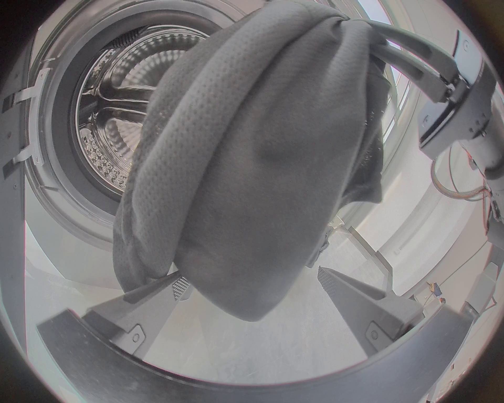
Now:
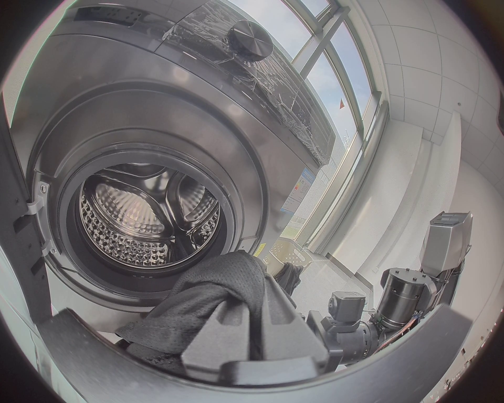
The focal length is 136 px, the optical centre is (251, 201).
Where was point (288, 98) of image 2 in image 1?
out of view
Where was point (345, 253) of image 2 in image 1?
[369, 228]
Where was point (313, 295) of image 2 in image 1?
[335, 265]
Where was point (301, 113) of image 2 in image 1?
out of view
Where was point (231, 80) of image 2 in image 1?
out of view
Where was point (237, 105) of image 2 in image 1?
out of view
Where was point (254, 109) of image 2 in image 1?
out of view
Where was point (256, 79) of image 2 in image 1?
out of view
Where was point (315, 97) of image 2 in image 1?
out of view
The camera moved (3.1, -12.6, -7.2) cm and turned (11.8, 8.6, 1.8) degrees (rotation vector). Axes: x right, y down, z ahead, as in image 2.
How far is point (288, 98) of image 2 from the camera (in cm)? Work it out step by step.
In image 1: out of view, so can't triangulate
Depth by eye ≈ 17.6 cm
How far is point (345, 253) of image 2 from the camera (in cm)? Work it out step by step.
In image 1: (369, 228)
Lens distortion: too large to triangulate
Depth by eye ≈ 193.9 cm
